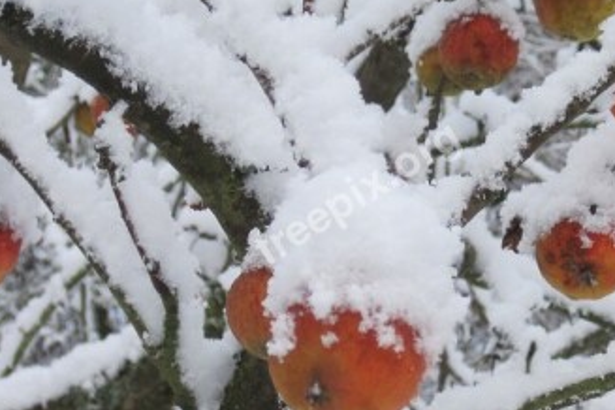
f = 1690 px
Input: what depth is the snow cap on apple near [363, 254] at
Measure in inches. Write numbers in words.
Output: Twenty-nine inches.
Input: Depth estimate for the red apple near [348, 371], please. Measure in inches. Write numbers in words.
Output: Thirty inches.
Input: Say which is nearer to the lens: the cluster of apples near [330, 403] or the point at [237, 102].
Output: The cluster of apples near [330, 403].
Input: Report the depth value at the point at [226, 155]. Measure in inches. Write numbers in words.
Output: Thirty-nine inches.
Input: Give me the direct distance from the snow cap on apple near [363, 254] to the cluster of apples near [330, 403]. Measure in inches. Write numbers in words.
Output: Three inches.
